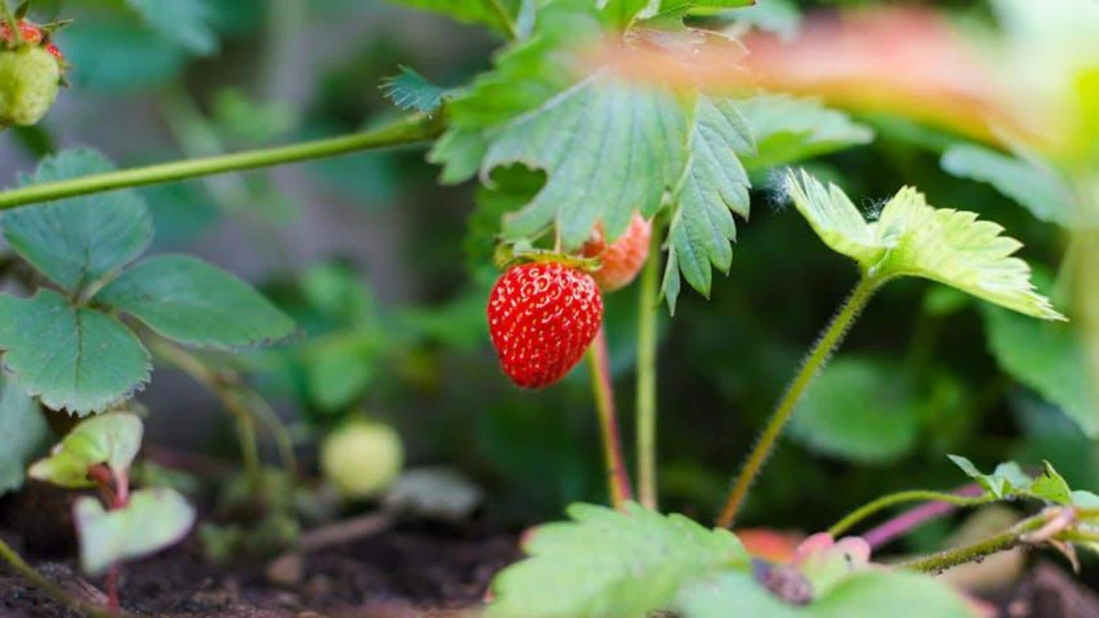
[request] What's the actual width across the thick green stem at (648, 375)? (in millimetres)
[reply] Approx. 4 mm.
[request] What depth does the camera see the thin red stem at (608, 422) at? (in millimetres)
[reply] Approx. 388 mm.
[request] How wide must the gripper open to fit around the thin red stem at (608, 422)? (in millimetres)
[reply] Approx. 4 mm.
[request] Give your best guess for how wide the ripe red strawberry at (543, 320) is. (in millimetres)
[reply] Approx. 22 mm.
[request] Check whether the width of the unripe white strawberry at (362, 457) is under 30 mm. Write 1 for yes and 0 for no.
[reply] 1
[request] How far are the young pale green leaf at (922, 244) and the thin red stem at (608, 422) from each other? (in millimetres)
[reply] Approx. 94 mm.
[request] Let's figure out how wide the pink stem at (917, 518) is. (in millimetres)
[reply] Approx. 3 mm.
